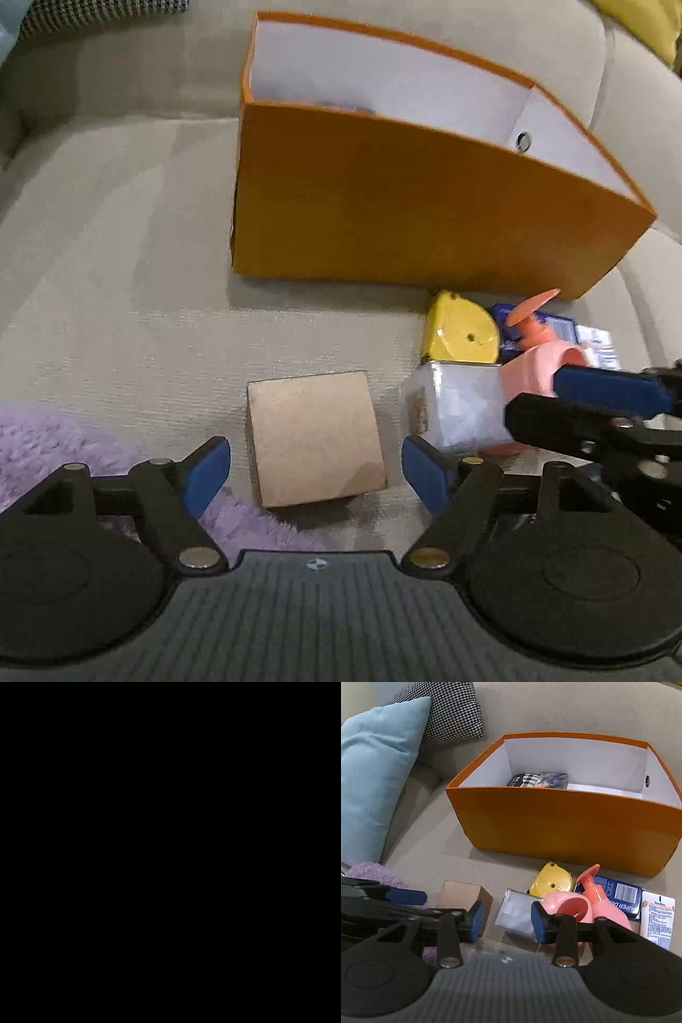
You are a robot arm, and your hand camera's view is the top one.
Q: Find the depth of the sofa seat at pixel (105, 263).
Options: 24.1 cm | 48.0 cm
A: 24.1 cm
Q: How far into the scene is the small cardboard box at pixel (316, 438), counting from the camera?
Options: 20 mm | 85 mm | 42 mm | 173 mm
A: 173 mm
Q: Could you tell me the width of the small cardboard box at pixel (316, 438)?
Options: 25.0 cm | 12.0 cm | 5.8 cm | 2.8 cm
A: 5.8 cm
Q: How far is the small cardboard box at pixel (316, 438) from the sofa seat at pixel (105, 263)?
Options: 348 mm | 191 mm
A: 191 mm
